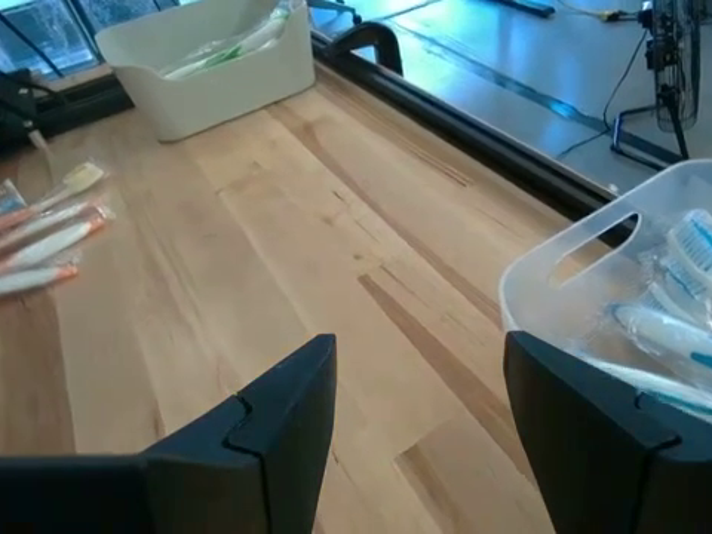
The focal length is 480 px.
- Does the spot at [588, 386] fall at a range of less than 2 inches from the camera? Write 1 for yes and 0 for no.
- 0
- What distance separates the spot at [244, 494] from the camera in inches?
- Roughly 2.1 inches from the viewpoint.
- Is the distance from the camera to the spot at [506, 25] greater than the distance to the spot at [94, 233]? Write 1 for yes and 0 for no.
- 1
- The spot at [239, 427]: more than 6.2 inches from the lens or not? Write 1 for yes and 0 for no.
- 0
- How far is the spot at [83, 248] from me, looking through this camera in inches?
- I'd estimate 15.0 inches.
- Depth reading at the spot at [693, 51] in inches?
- Roughly 56.4 inches from the viewpoint.
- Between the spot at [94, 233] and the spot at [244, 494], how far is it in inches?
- My estimate is 15.7 inches.
